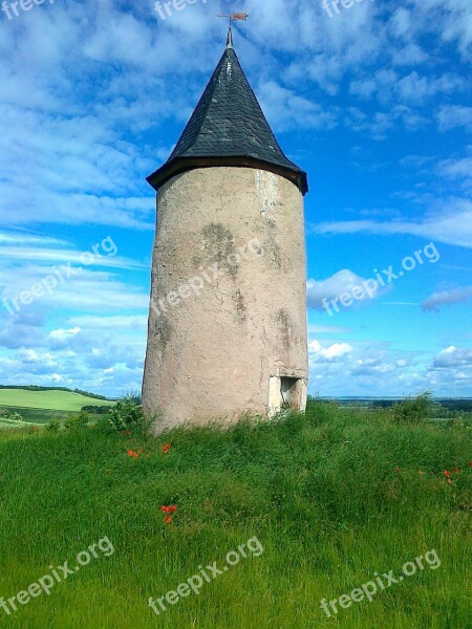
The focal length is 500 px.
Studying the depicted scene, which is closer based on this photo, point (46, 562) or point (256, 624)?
point (256, 624)

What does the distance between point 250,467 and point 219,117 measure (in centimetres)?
625

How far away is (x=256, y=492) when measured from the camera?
5.56m

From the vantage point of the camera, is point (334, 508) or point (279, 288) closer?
point (334, 508)

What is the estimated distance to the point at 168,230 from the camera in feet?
28.3

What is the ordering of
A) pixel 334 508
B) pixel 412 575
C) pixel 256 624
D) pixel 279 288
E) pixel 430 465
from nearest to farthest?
1. pixel 256 624
2. pixel 412 575
3. pixel 334 508
4. pixel 430 465
5. pixel 279 288

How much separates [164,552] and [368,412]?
6.54 metres

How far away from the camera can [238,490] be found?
5.45 m

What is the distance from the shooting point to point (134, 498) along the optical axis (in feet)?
17.8

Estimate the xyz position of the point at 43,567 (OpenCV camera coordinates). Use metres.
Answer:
(-1.64, 2.15, 4.21)

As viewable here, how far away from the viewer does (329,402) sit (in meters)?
10.4

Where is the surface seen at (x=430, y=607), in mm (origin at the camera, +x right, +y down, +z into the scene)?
(1439, 2168, 3662)

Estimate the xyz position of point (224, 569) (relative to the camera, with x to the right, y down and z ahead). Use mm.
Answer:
(-94, 2172, 4211)

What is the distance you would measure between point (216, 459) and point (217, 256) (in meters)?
3.25

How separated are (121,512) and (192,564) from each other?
114 centimetres

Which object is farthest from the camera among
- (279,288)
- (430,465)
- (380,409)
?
(380,409)

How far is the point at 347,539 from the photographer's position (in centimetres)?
471

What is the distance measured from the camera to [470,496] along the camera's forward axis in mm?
5684

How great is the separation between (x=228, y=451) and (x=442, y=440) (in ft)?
10.4

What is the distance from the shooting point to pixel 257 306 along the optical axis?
314 inches

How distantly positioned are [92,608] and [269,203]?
21.4 ft

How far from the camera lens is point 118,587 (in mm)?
3924

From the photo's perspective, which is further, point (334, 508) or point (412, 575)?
point (334, 508)
